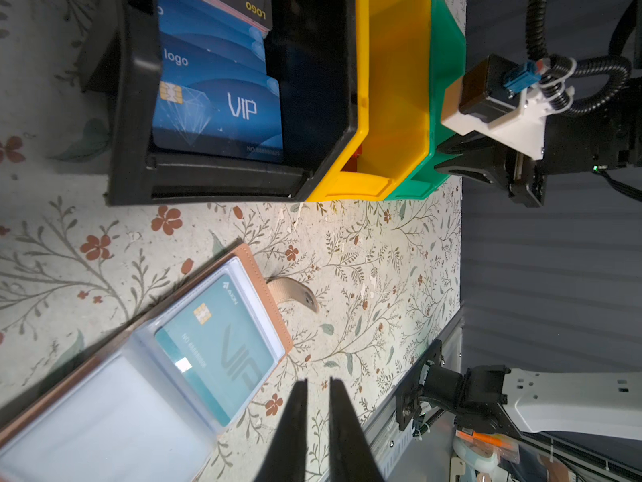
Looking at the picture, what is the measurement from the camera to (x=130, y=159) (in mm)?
102

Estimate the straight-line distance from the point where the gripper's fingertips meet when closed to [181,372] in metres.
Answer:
0.108

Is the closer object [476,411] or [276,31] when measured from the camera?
[276,31]

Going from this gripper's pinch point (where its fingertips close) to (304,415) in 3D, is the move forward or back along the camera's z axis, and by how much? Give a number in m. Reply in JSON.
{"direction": "back", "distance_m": 0.017}

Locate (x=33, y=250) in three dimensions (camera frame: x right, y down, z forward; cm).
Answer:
(-12.8, 0.4, 11.8)

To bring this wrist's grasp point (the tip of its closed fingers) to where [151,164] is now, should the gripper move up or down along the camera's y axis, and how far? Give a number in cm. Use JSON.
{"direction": "up", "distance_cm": 8.1}

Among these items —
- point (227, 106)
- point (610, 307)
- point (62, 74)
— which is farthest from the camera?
point (610, 307)

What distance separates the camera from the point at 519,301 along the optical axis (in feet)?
2.124

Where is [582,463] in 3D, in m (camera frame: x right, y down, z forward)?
(0.571, 0.453, 0.597)

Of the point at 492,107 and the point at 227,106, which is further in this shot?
the point at 492,107

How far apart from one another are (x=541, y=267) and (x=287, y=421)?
735mm

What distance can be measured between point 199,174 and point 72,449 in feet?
0.444

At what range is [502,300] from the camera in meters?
0.669

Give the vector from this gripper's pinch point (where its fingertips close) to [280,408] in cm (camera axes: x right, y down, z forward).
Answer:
(-3.4, 8.8, 14.6)

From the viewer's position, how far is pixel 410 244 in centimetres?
43.6

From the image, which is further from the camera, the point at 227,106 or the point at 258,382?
the point at 258,382

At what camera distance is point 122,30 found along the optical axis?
7.8 cm

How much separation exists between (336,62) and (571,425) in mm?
482

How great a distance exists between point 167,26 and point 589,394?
0.527 metres

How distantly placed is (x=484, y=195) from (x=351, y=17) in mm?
626

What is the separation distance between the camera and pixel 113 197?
11.2 centimetres

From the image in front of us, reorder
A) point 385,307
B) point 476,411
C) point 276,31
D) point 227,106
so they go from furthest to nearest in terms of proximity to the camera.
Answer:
1. point 476,411
2. point 385,307
3. point 276,31
4. point 227,106

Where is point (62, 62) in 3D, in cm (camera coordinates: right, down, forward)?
(-11.8, -7.6, 12.2)

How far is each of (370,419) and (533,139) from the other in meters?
0.352

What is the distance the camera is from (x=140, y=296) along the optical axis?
152 millimetres

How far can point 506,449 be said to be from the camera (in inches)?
27.08

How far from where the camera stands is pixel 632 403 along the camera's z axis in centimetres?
30.0
